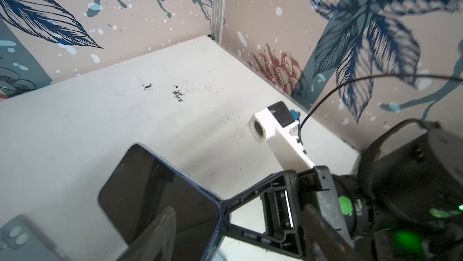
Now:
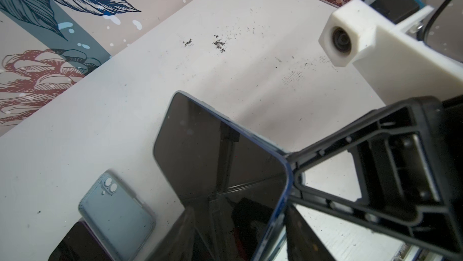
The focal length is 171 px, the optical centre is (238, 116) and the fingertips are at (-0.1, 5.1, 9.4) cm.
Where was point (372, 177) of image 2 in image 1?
[269, 216]
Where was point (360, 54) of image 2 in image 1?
[268, 139]
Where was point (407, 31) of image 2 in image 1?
[289, 131]
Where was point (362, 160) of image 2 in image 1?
[266, 205]
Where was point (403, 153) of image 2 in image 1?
[281, 201]
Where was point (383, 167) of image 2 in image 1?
[273, 209]
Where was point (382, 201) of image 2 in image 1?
[272, 231]
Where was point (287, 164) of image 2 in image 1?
[221, 207]
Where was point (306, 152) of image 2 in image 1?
[233, 200]
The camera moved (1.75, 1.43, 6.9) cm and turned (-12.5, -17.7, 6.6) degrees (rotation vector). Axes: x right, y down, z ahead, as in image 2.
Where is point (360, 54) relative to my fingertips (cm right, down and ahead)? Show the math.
Same point in image 1: (268, 139)
Lens distortion: small, but non-square pixels can throw off triangulation
Depth by eye ≈ 11.6 cm
Right of the camera ≈ 8.3 cm
Down from the camera ≈ -3.9 cm
From the fingertips = (right, down, depth) - fingertips = (8.3, -3.9, 11.6) - (-0.1, 5.1, 9.4) = (8.4, -9.0, 2.2) cm
Would the fingertips close on that exact spot? no
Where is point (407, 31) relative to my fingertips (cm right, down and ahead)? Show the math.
Same point in image 1: (289, 131)
Lens distortion: small, but non-square pixels can throw off triangulation
Depth by eye ≈ 11.1 cm
Right of the camera ≈ 11.1 cm
Down from the camera ≈ -5.2 cm
From the fingertips = (right, down, depth) - fingertips = (11.1, -5.2, 11.1) - (-0.1, 5.1, 9.4) = (11.2, -10.3, 1.7) cm
Would the fingertips close on that exact spot? no
